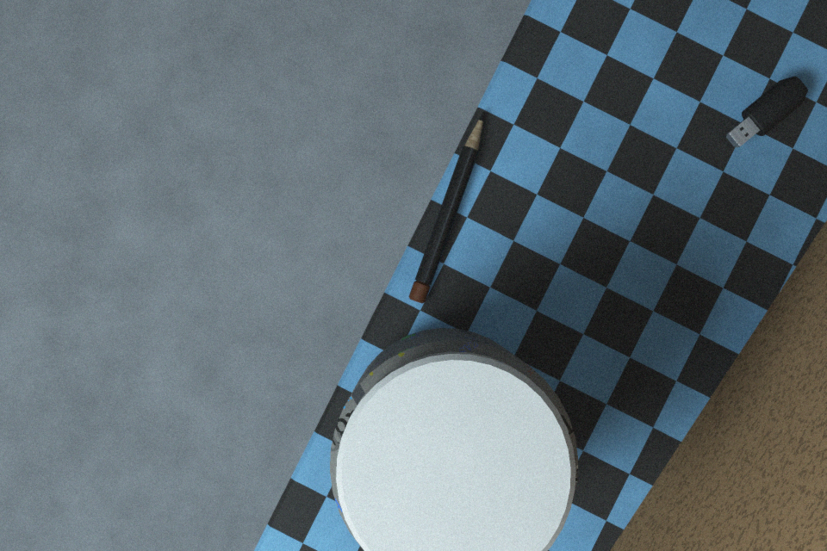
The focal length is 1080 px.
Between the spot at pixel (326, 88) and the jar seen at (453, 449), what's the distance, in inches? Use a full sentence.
The Euclidean distance from the spot at pixel (326, 88) to the jar seen at (453, 449) measures 35.5 inches.
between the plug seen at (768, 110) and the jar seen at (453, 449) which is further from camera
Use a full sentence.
Checking the plug seen at (768, 110) against the jar seen at (453, 449), the farther from the camera turns out to be the plug.
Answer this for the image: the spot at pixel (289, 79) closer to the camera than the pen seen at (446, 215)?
Nope.
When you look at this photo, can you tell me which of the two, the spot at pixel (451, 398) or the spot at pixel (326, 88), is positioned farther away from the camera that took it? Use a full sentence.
Between the spot at pixel (451, 398) and the spot at pixel (326, 88), the object deeper in the scene is the spot at pixel (326, 88).
